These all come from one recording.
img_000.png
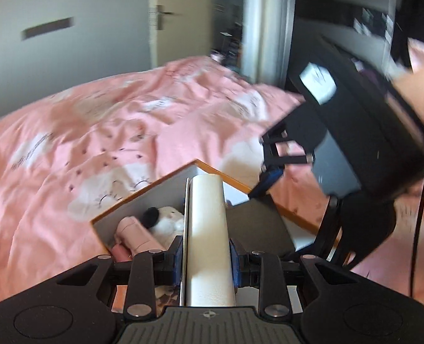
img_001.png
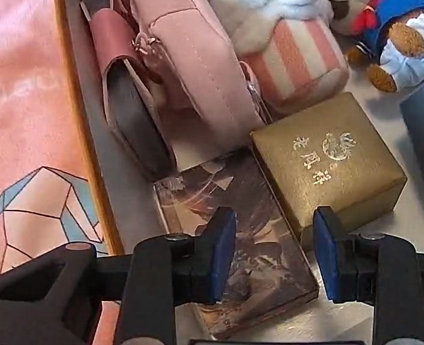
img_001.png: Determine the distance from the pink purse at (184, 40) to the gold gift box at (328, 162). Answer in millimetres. 90
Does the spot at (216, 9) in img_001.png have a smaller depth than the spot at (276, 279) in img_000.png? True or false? False
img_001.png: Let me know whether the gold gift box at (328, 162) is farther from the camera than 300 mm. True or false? False
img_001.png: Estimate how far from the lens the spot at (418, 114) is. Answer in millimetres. 218
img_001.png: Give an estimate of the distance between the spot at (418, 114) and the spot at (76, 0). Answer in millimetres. 199
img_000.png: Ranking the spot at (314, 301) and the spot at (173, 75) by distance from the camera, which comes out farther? spot at (173, 75)
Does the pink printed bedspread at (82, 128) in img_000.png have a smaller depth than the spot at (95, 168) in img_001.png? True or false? False
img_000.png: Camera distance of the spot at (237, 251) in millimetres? 117
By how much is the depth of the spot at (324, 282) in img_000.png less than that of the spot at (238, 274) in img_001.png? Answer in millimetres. 145
